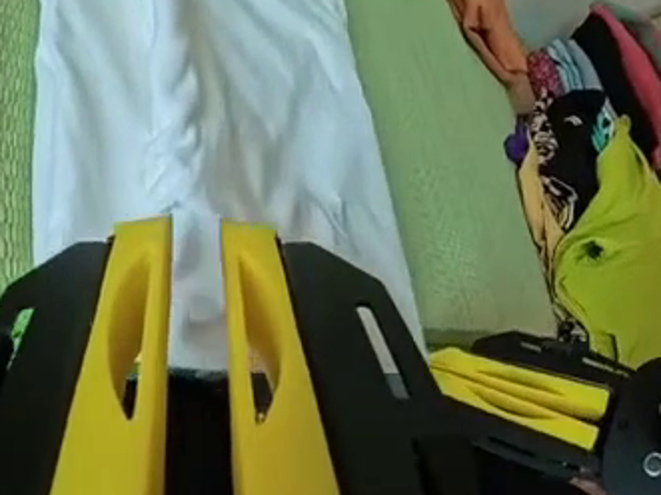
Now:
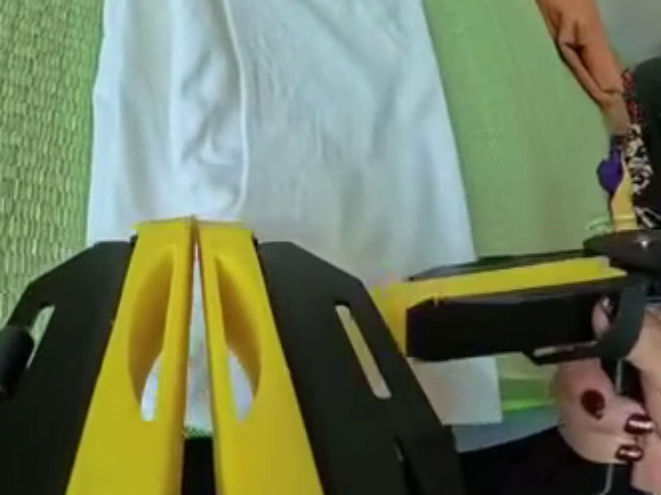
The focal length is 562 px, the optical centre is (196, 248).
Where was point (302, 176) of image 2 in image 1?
[227, 146]
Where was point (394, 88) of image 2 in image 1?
[311, 67]
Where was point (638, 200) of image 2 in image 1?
[544, 171]
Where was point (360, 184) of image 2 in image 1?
[281, 145]
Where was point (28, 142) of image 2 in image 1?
out of view
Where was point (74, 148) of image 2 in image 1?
[20, 108]
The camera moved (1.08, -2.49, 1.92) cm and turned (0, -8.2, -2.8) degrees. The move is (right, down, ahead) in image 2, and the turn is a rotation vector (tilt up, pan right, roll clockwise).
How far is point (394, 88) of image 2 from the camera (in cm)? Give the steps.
Same point in image 1: (311, 67)
Lens distortion: too large to triangulate
Depth by eye: about 38.7 cm
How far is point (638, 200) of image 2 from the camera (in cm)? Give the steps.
Same point in image 1: (544, 171)
Lens distortion: too large to triangulate
Depth by eye: about 73.9 cm
